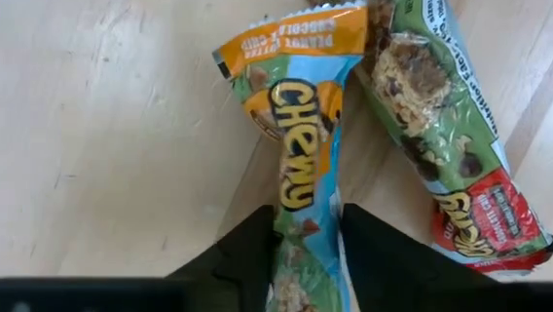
[INFO] the orange-and-green granola bar at [304, 182] depth (from camera): 8.9 centimeters
[INFO] the surface at [295, 200] ↔ the green bar at [435, 133] distance: 4.7 centimeters
[INFO] viewer distance to the green bar at [435, 133]: 9.3 centimeters
[INFO] the surface at [416, 101] distance from viewpoint: 9.1 centimeters
[INFO] camera-to-surface at [125, 198] distance: 10.2 centimeters
